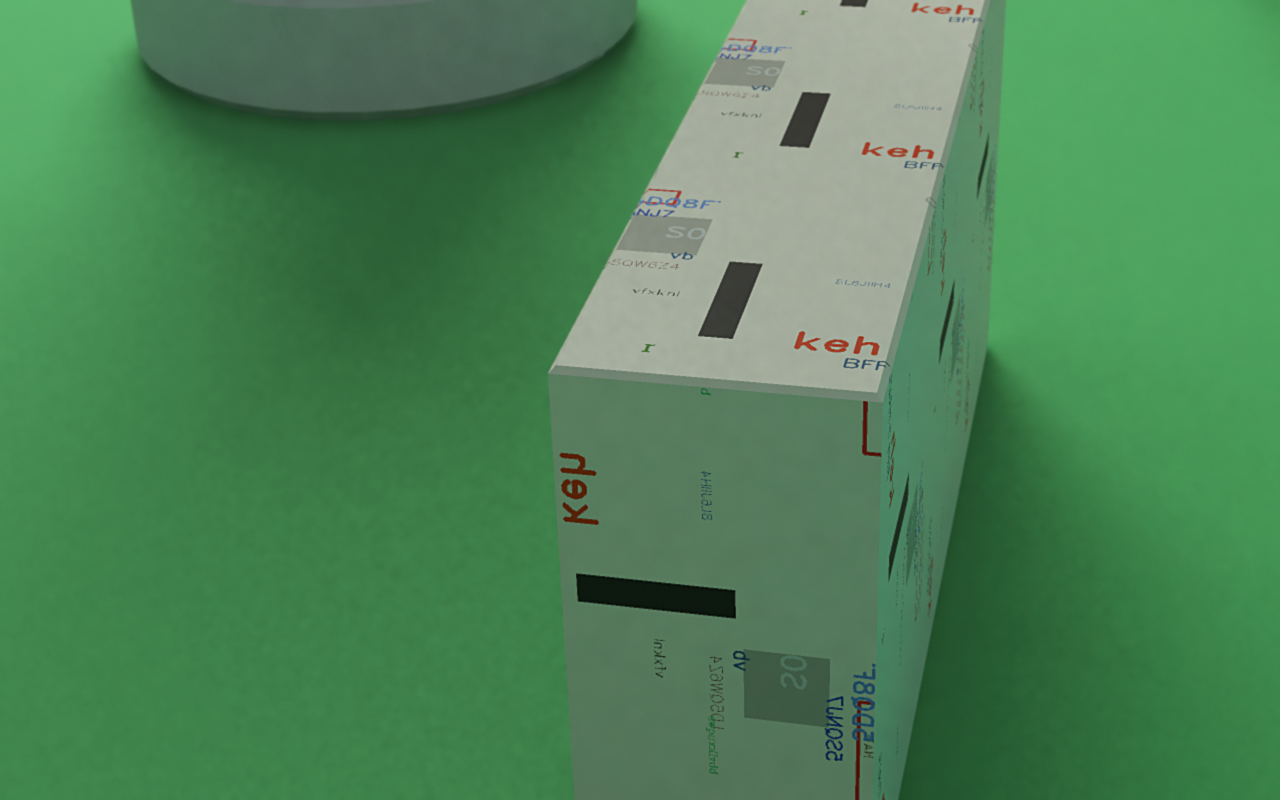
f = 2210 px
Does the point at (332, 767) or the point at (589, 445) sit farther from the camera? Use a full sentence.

Checking the point at (332, 767) against the point at (589, 445), the farther from the camera turns out to be the point at (332, 767).

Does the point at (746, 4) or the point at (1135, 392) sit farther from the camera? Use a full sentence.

Checking the point at (746, 4) against the point at (1135, 392), the farther from the camera turns out to be the point at (1135, 392).

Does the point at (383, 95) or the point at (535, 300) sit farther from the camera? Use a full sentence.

Checking the point at (383, 95) against the point at (535, 300), the farther from the camera turns out to be the point at (383, 95).

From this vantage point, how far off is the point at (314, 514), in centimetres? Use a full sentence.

The camera sees the point at (314, 514) at a depth of 39.6 centimetres.

